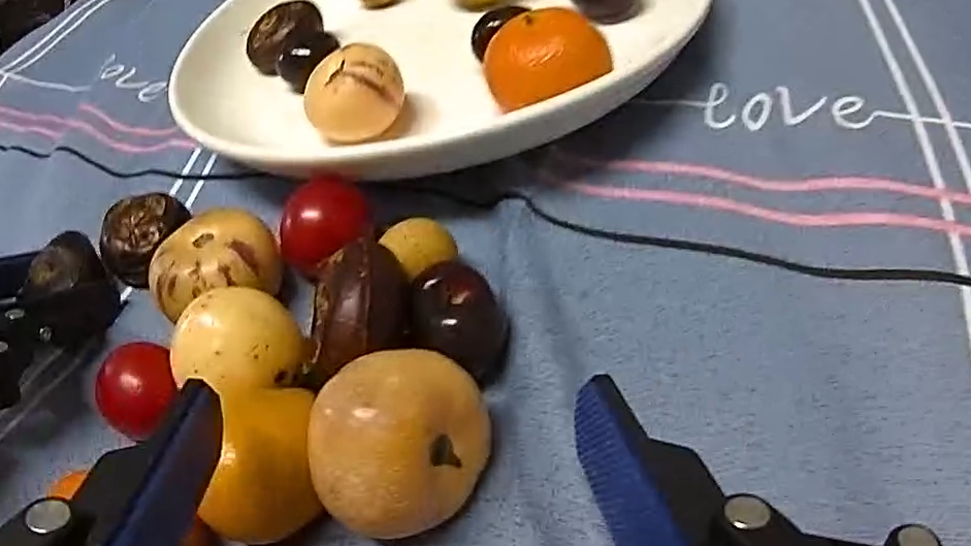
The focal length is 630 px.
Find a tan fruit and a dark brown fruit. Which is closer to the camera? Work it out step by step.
Tan fruit: at (399, 427), depth ≈ 12.2 cm
Dark brown fruit: at (285, 23), depth ≈ 29.9 cm
Comparison: 12.2 < 29.9
Closer: tan fruit
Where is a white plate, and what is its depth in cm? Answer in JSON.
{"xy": [245, 116], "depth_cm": 28.5}
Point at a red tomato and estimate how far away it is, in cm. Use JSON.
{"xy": [136, 390], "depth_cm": 16.5}
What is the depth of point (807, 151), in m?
0.18
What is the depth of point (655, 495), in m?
0.07
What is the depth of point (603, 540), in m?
0.12
